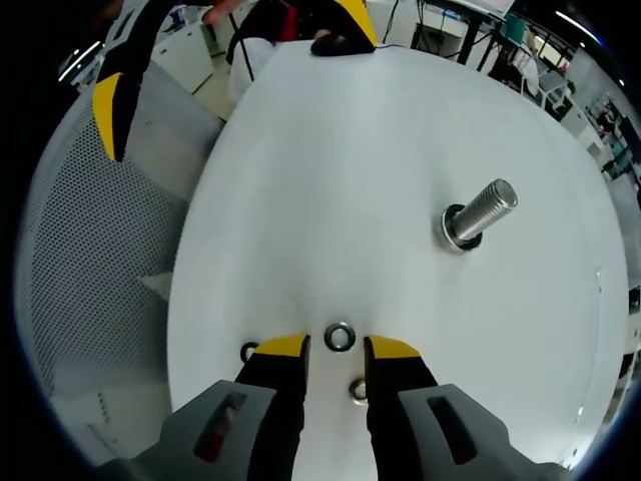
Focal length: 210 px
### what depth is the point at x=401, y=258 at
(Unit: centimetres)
13.4 centimetres

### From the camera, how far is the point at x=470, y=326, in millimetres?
117 millimetres

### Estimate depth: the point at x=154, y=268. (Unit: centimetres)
13.3 centimetres

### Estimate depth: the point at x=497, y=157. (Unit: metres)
0.167 metres

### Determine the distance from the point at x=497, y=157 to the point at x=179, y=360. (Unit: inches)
14.0 inches

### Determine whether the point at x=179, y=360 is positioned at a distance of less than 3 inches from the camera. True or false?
false

